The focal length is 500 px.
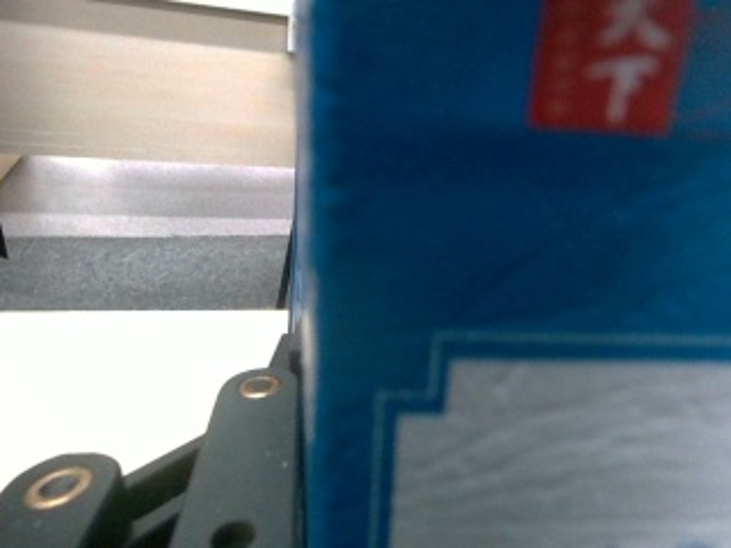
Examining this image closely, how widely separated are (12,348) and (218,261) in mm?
1173

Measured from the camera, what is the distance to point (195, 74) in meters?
1.354

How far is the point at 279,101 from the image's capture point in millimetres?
1446

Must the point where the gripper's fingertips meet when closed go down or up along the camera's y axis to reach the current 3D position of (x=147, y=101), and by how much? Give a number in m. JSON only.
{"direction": "up", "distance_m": 0.478}

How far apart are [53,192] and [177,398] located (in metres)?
1.625

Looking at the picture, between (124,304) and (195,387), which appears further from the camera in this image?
(124,304)

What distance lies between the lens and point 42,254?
143.5cm

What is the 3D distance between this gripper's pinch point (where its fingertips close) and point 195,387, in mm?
298

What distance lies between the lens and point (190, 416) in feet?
1.136

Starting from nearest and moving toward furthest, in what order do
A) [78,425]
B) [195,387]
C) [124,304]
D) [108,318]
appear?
[78,425] → [195,387] → [108,318] → [124,304]

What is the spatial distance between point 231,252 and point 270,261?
4.95 inches

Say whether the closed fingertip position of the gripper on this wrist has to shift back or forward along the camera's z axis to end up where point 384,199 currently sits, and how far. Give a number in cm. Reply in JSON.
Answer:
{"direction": "back", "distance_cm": 6.7}

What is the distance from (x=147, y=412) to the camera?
0.345m

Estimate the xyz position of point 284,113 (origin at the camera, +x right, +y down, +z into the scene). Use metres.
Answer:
(-0.237, -0.475, 1.468)

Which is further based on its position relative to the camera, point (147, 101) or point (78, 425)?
point (147, 101)

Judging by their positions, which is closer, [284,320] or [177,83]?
[284,320]

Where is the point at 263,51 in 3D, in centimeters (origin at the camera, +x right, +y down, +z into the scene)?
(-27.5, -60.6, 135.5)

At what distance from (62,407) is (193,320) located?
11.2 cm

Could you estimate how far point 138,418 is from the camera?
0.340 meters

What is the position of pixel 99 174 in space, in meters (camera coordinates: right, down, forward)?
(-0.927, -0.347, 1.758)

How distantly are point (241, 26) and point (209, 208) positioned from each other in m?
0.622

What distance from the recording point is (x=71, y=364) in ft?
1.205

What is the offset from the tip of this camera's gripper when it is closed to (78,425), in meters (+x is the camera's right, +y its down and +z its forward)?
(-0.201, 0.092, 0.217)

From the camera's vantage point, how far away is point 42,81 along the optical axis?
1280 millimetres

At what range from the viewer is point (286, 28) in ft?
4.370

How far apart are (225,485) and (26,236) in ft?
5.687

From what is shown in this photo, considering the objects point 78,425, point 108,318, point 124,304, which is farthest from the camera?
point 124,304
